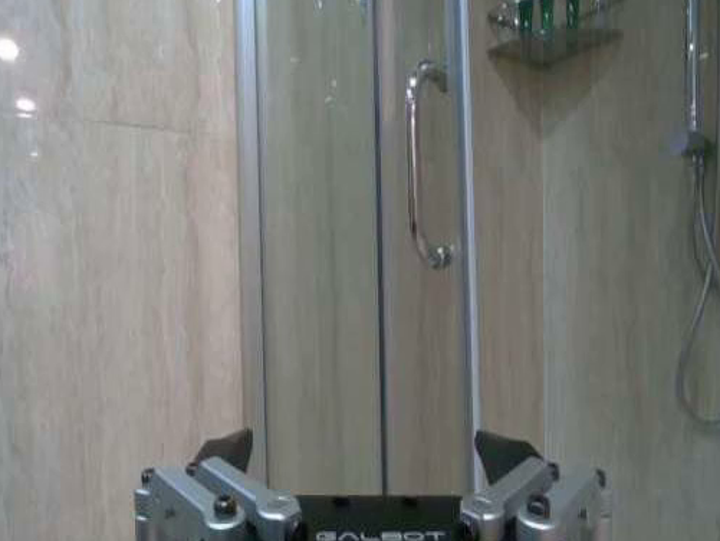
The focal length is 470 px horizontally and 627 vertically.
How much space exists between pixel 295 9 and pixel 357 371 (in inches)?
17.33

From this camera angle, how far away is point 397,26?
50.6cm

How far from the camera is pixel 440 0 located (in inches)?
18.25

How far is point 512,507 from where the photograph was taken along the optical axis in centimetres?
13.7

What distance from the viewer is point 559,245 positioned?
1287 millimetres

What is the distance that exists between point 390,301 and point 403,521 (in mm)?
382

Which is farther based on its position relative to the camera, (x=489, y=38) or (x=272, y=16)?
(x=489, y=38)

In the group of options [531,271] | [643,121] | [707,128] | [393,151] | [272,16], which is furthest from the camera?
[531,271]

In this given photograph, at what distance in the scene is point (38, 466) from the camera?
67.7cm

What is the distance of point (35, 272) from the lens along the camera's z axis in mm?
676

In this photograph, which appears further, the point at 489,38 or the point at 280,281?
the point at 489,38

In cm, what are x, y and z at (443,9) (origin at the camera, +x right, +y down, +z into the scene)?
(8.0, -18.9, 46.1)

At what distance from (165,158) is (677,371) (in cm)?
109.0

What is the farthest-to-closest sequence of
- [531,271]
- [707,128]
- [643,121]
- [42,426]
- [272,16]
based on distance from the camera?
[531,271] > [643,121] > [707,128] > [272,16] > [42,426]

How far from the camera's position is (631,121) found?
1.123 meters

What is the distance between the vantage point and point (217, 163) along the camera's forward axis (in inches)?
32.36

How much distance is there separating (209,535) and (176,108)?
758 mm

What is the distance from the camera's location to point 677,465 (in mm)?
1039

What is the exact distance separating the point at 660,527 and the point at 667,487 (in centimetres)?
7.1

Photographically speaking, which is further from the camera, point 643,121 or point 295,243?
point 643,121

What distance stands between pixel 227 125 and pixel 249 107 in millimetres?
46

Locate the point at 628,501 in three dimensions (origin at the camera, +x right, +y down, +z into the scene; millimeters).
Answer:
(646, 417, 1134)

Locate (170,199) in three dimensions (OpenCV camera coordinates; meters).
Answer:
(-0.320, -0.090, 0.779)
